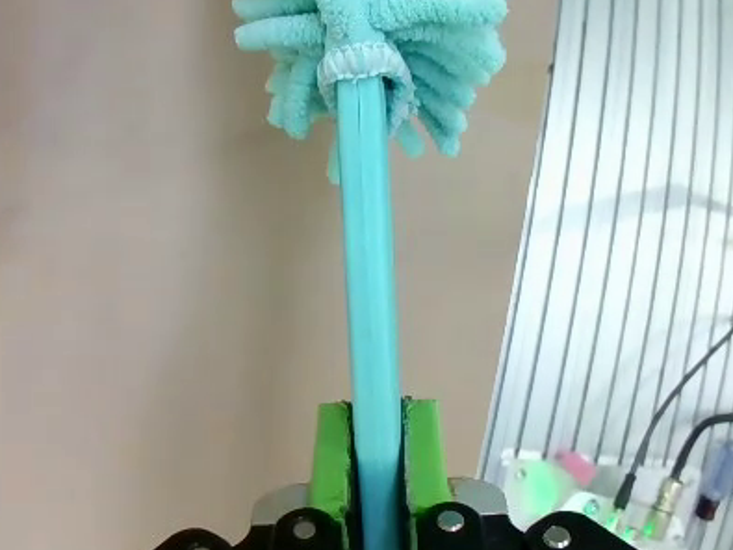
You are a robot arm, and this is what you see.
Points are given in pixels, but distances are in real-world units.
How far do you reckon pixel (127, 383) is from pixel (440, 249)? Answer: Estimated: 20.6 cm.
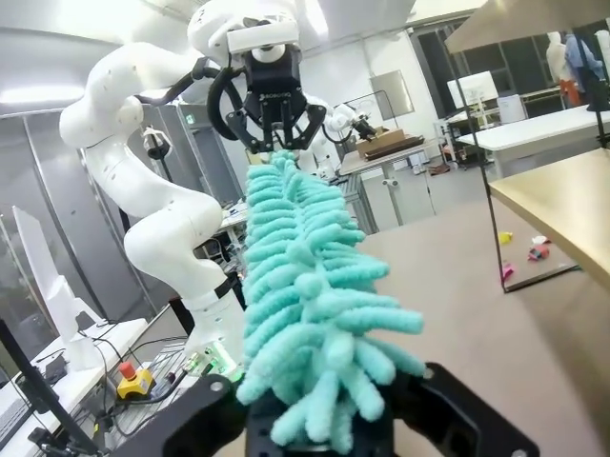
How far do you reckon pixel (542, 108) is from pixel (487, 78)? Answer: Estimated: 185.8 cm.
